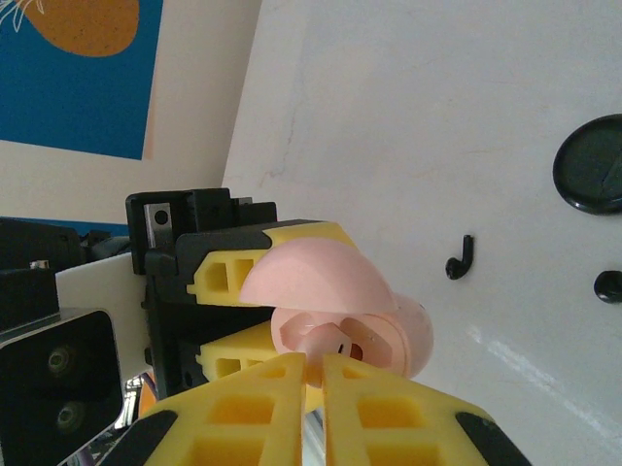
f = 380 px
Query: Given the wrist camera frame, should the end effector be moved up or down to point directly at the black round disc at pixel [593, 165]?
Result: up
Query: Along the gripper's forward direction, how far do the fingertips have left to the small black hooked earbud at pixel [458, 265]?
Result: ~15.6 cm
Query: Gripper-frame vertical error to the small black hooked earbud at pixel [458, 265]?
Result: 6.5 cm down
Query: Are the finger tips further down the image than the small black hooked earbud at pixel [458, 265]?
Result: yes
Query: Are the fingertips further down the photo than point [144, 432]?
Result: no
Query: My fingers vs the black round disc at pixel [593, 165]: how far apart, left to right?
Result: 13.9 cm right
